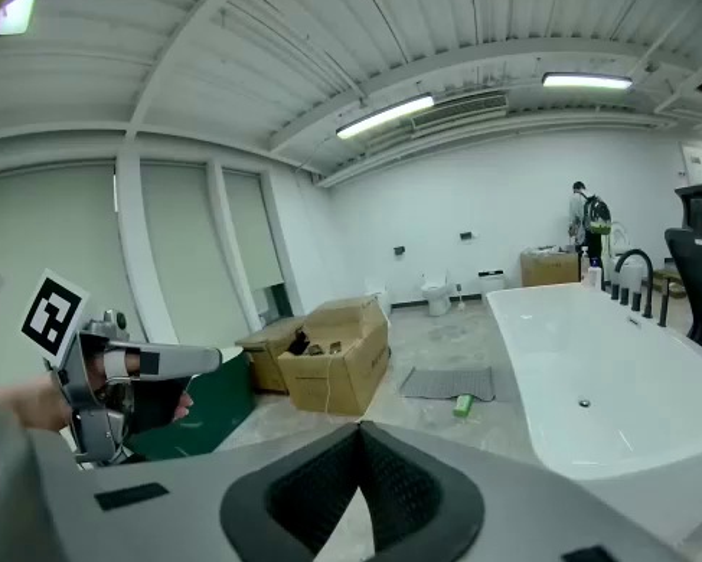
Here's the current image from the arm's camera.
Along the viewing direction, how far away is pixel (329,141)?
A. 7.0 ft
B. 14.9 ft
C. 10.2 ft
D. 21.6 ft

C. 10.2 ft

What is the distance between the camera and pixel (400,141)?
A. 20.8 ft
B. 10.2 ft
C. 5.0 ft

B. 10.2 ft

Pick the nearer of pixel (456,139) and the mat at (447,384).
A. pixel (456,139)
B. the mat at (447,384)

B. the mat at (447,384)

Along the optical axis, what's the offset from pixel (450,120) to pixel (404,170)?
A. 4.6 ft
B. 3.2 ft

B. 3.2 ft

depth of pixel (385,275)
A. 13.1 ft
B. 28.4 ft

A. 13.1 ft

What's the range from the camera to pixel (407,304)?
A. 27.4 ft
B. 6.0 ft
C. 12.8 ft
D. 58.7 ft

C. 12.8 ft

